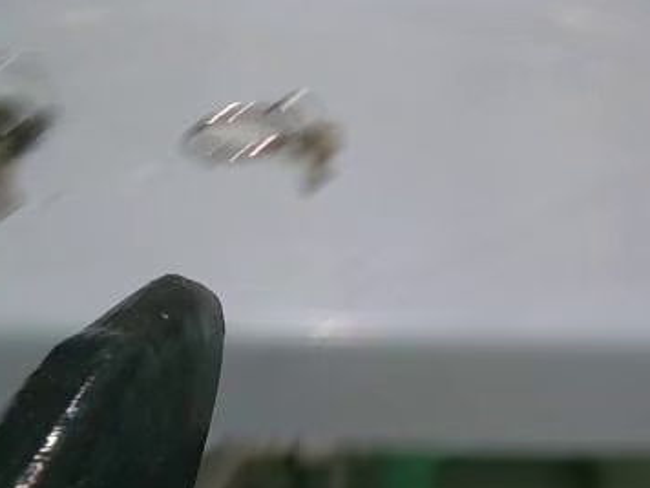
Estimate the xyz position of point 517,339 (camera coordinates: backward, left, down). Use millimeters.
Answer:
(-192, -52, 26)

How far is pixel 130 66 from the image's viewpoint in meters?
0.372

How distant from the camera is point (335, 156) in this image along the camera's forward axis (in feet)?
0.946

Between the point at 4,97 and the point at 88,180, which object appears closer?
the point at 88,180

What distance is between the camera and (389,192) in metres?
0.263

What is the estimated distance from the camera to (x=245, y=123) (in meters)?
0.314

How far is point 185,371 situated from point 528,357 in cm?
12.6

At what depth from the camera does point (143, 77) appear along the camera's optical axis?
0.359 m

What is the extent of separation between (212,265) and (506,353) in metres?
0.089

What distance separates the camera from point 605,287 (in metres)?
0.210

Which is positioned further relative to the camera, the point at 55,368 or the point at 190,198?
the point at 190,198

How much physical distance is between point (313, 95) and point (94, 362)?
28.4cm

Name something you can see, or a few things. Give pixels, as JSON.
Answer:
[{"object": "key ring", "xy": [256, 132]}]

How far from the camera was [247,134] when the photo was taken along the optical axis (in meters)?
0.303

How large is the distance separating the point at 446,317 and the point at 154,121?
0.169 m

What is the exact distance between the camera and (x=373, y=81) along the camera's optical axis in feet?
1.216

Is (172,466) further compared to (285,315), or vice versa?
(285,315)

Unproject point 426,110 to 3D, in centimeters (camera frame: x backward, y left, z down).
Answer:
(-33.6, -4.7, -6.1)
